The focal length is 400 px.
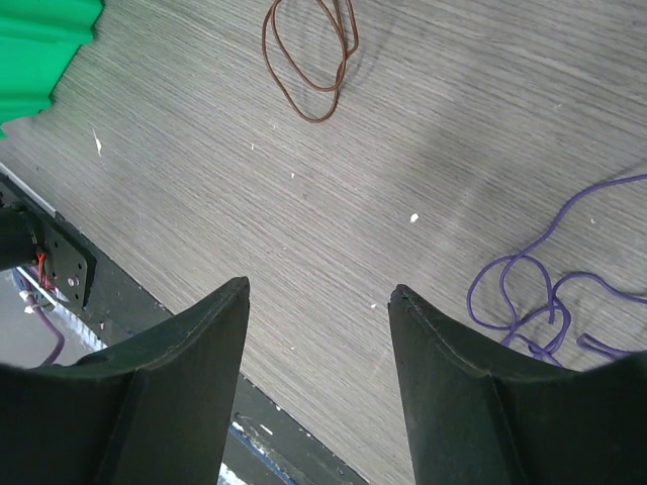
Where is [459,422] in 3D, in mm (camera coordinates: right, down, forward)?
(24, 33, 72)

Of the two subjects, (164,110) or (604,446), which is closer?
(604,446)

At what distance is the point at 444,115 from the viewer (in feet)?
0.634

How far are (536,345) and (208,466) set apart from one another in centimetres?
17.0

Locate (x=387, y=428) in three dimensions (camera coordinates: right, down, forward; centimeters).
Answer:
(4.2, 12.5, 26.3)

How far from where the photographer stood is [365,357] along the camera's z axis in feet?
0.839

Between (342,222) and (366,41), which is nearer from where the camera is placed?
(366,41)

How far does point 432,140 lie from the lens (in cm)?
20.0

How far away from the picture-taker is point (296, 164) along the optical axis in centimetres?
24.2

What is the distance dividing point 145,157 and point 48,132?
136 millimetres

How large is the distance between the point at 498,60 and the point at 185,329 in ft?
0.565

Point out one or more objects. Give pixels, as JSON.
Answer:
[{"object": "brown cable", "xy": [318, 118]}]

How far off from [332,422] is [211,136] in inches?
8.64

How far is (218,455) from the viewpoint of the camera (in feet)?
0.360

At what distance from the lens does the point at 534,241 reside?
0.620 feet

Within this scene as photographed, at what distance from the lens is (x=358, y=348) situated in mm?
256

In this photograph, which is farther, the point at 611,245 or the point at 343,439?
the point at 343,439

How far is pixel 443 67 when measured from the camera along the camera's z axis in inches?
7.39
